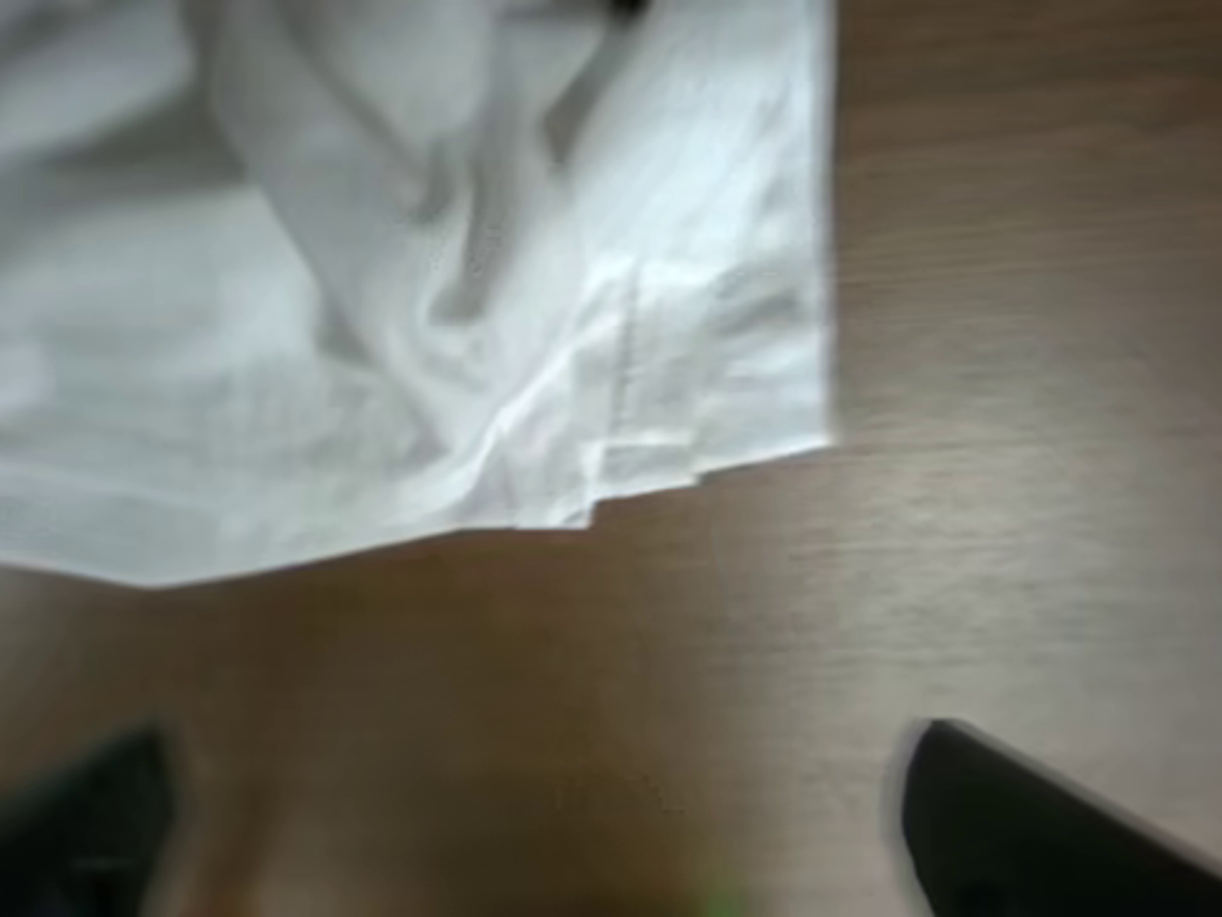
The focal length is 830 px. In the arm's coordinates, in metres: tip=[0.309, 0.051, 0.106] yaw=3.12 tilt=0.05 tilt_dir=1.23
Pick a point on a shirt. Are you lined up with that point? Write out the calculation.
Shirt: at (240, 281)
Where the gripper would land: (548, 377)
Error right in the image ≈ -0.072 m
Error up in the image ≈ 0.022 m
Image right, in the arm's axes = (cos(yaw), sin(yaw)) = (cos(3.12), sin(3.12)) = (-1.000, 0.022)
Image up, in the arm's axes = (-sin(yaw), cos(yaw)) = (-0.022, -1.000)
Move = error right × image right + error up × image up = -0.072 × (-1.000, 0.022) + 0.022 × (-0.022, -1.000) = (0.072, -0.024) m
New position = tip + move = (0.309, 0.051) + (0.072, -0.024) = (0.381, 0.027) m
Distance to move = √(0.072² + (-0.024)²) = 0.076 m
Lined up (within 0.02 m)? 0.076 ≥ 0.02, so no
